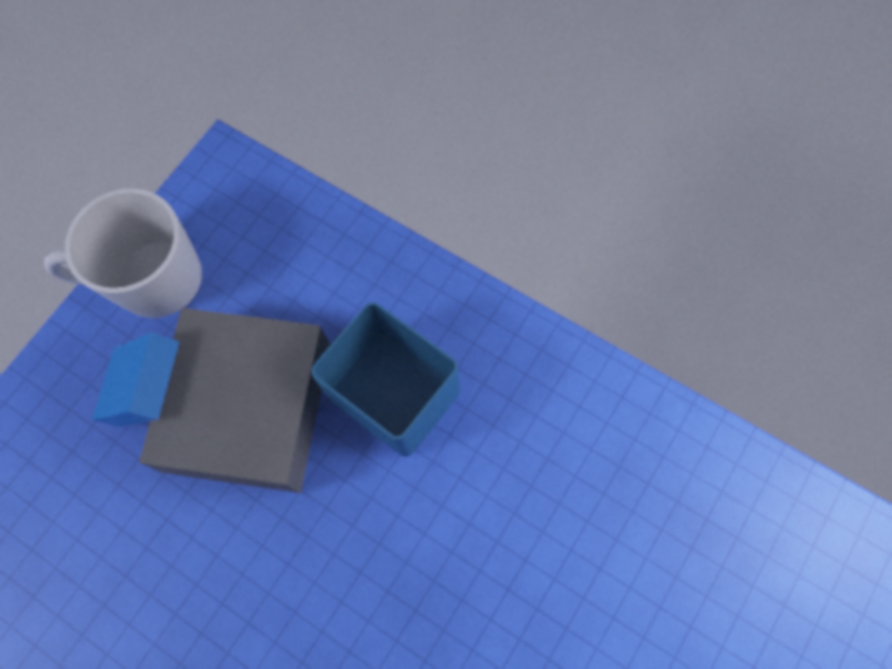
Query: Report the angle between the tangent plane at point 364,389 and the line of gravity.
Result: about 90°
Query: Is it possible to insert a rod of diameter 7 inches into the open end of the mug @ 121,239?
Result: nope
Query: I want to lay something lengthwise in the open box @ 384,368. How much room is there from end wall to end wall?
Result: about 3 inches
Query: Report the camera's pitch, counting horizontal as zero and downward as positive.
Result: about 71°
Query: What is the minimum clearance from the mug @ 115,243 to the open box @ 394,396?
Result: about 5 inches
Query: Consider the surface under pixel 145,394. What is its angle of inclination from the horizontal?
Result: about 43°
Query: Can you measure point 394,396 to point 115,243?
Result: about 10 inches
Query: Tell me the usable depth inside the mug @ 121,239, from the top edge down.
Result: about 3 inches
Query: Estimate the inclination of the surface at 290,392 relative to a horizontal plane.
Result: about 0°
